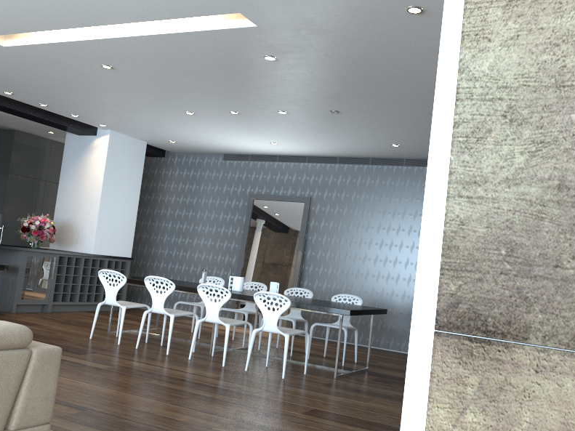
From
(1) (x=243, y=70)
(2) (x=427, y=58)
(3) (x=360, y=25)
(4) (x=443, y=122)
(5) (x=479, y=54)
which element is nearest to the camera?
(5) (x=479, y=54)

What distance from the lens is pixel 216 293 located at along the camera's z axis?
6.86 metres

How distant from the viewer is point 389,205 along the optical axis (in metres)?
10.2

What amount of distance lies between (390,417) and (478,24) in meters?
4.18

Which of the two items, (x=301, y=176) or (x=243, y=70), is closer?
(x=243, y=70)

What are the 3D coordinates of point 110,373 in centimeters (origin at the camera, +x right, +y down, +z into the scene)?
(-155, 139, 569)

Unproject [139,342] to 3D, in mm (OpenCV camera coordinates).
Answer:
(-1766, 1522, 7767)

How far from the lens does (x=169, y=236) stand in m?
12.1

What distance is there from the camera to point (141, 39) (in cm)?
584

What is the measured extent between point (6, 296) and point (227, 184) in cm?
411

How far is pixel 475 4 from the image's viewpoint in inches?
64.3

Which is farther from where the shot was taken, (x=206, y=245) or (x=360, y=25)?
(x=206, y=245)

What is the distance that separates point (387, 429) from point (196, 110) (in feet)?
16.7

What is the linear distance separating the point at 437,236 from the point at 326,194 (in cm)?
830

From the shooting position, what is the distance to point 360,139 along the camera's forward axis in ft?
29.8

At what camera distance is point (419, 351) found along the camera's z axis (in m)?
2.40

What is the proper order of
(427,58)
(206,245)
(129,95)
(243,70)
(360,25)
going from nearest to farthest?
(360,25) < (427,58) < (243,70) < (129,95) < (206,245)

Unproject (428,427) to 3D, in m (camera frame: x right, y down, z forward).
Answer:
(0.34, 0.51, 1.56)

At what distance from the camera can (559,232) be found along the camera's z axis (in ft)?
4.85

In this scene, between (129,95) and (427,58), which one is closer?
(427,58)

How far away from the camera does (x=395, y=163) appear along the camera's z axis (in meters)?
10.2

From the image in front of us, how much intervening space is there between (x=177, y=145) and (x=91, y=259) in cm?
248

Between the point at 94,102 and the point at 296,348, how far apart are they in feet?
14.2
